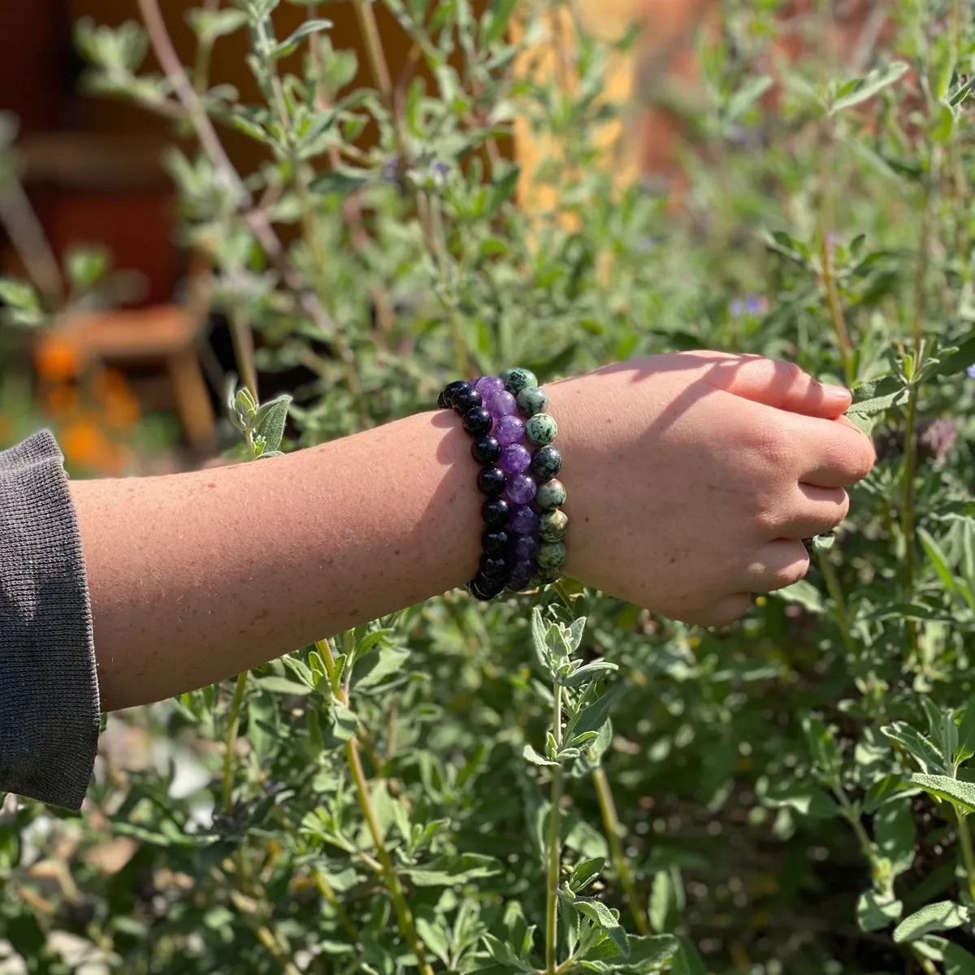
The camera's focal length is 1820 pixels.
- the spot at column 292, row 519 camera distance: 51 cm
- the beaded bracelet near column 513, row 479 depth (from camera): 52 cm
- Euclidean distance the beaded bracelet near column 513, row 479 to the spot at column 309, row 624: 7 cm
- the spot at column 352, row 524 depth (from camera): 51 cm
